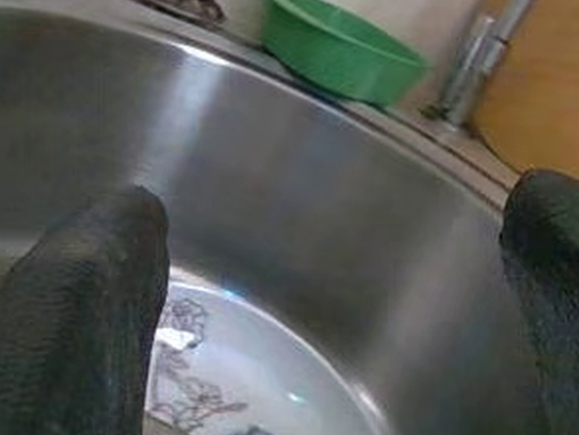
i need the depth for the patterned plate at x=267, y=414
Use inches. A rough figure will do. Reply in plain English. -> The z-distance from the camera to the patterned plate at x=267, y=414 is 18 inches.
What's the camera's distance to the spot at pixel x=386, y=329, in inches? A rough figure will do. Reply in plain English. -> The camera sees the spot at pixel x=386, y=329 at a depth of 21 inches.
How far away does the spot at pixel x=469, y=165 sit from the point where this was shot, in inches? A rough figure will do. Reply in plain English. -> From the lens, the spot at pixel x=469, y=165 is about 22 inches away.
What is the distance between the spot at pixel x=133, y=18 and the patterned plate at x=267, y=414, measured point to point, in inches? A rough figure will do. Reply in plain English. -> A string stretched from the spot at pixel x=133, y=18 to the patterned plate at x=267, y=414 would measure 10 inches.
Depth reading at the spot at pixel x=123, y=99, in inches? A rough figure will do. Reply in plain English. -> In camera coordinates, the spot at pixel x=123, y=99 has a depth of 19 inches.
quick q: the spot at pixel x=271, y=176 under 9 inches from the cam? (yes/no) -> no
